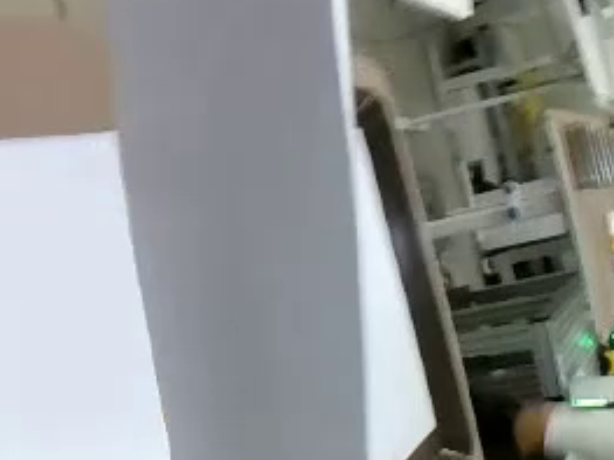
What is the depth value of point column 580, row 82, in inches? Approximately 150.6 inches.
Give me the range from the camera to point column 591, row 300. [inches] Approximately 82.5 inches.
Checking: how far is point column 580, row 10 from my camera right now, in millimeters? Approximately 3408 millimeters.
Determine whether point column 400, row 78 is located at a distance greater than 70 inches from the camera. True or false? True.
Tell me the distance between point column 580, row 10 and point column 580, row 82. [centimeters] Approximately 50.0 centimeters.
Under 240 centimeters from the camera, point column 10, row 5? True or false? True.
